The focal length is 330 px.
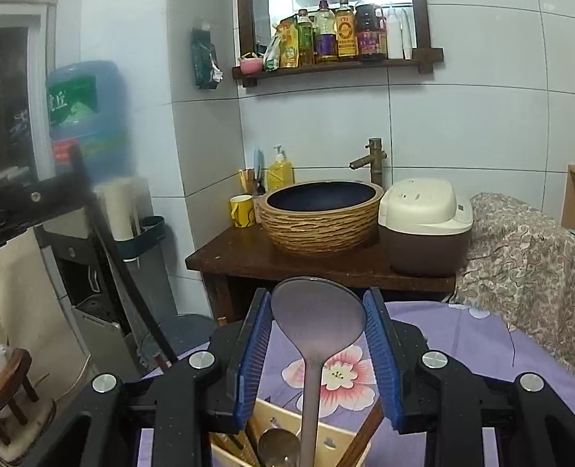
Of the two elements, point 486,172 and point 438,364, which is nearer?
point 438,364

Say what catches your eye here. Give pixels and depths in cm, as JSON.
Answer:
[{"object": "grey plastic ladle", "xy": [315, 324], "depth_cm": 12.1}, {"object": "purple flowered cloth", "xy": [479, 351], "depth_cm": 46.8}, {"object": "rice cooker", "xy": [425, 227], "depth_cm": 68.7}, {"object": "woven basin", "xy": [323, 216], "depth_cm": 84.3}, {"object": "metal spoon", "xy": [277, 451], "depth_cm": 24.2}]

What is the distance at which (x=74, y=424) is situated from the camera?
2.21 inches

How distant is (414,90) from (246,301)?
37.00 inches

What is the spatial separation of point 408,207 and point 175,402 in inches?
27.94

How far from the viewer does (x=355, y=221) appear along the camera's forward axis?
2.839 ft

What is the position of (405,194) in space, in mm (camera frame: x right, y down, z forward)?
(285, -93, 765)

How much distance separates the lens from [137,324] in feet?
3.40

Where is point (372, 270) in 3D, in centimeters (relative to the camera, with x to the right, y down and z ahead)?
(21.6, 9.6, 82.4)

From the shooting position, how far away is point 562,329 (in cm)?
63.5

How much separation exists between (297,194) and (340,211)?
0.33 m

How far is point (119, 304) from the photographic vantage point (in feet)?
3.19

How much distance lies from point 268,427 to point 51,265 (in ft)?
3.60

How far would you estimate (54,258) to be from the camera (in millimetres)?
995

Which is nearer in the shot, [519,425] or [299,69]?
[519,425]

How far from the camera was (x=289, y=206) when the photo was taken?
3.665ft

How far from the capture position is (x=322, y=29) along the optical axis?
0.97 metres

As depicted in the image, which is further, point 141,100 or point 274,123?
point 274,123
